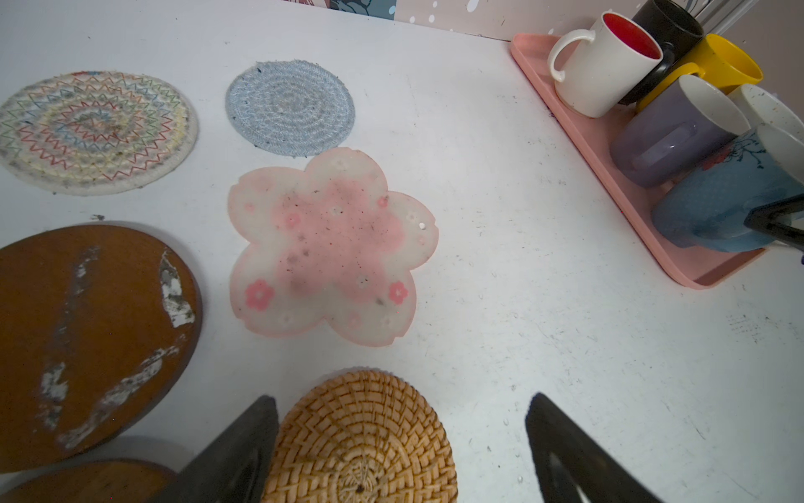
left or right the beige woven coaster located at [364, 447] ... Left
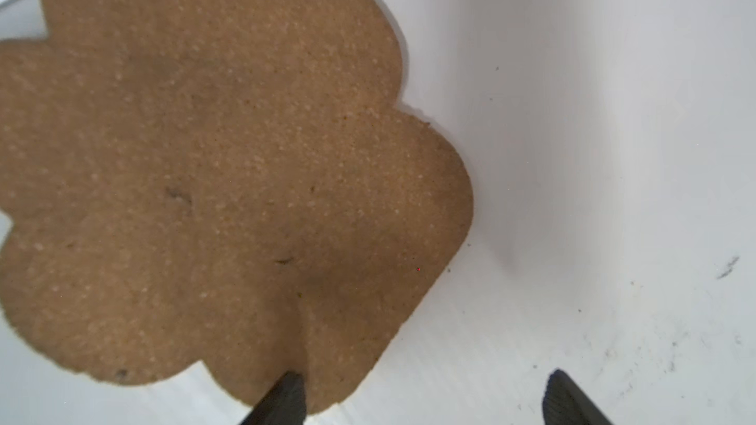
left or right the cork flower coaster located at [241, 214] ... Left
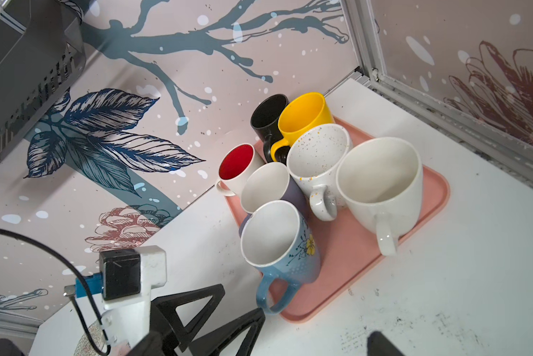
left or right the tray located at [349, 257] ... Right
